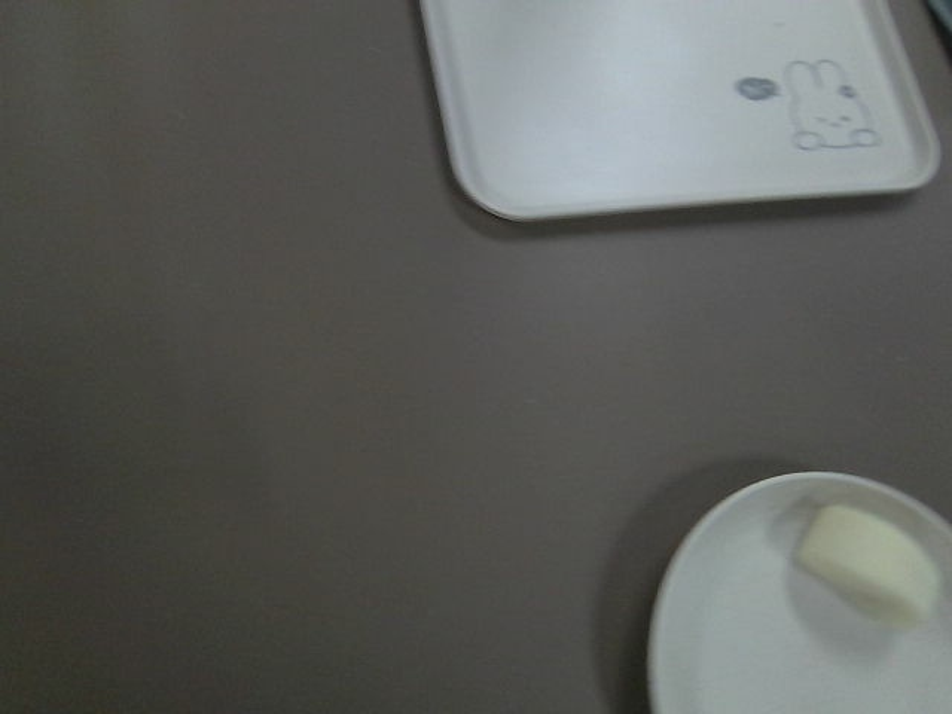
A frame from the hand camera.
Q: How long does the bun located at (872, 561) measure from end to end (meters)? Tell me briefly.
A: Looks like 0.071 m.
Q: Looking at the picture, what's the actual width of the bun located at (872, 561) (meters)? Answer in a sentence.
A: I'd put it at 0.044 m.
